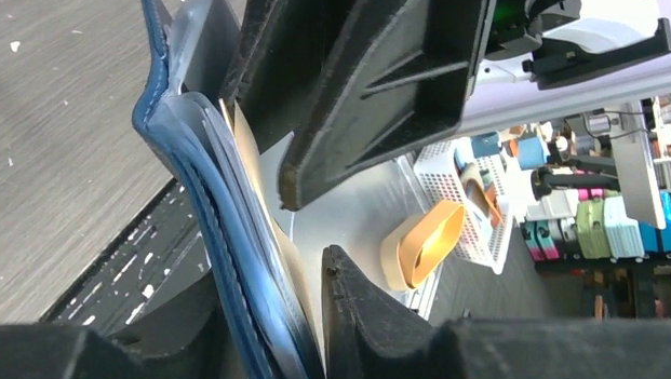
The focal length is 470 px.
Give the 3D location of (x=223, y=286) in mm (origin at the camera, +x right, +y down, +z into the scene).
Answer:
(-23, 19, 92)

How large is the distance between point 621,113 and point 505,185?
12.41 inches

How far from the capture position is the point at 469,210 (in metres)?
0.99

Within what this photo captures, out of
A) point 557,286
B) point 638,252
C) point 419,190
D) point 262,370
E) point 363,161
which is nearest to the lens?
point 262,370

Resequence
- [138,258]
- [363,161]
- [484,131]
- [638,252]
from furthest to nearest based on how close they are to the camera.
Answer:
[638,252], [484,131], [138,258], [363,161]

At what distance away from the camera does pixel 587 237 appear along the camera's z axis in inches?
176.15

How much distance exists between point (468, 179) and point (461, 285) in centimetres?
243.0

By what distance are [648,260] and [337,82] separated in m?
5.35

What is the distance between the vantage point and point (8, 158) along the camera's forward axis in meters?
0.37

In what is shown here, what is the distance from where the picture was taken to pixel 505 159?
58.65 inches

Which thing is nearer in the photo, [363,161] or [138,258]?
[363,161]

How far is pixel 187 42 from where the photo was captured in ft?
0.41

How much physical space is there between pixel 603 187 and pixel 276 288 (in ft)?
4.96

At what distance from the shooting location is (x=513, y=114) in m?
0.85

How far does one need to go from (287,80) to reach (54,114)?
1.188 feet

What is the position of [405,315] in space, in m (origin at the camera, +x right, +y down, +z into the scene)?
(0.012, 0.022, 0.084)

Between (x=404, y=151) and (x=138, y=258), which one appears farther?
(x=138, y=258)

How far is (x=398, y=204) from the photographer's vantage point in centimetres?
95.1

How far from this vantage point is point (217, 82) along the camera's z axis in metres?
0.13

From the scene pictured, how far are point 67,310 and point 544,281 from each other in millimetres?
5436

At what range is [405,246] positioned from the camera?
0.82 metres

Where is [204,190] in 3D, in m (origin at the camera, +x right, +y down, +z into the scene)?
(-0.028, 0.000, 0.097)

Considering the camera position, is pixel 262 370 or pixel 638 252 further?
pixel 638 252
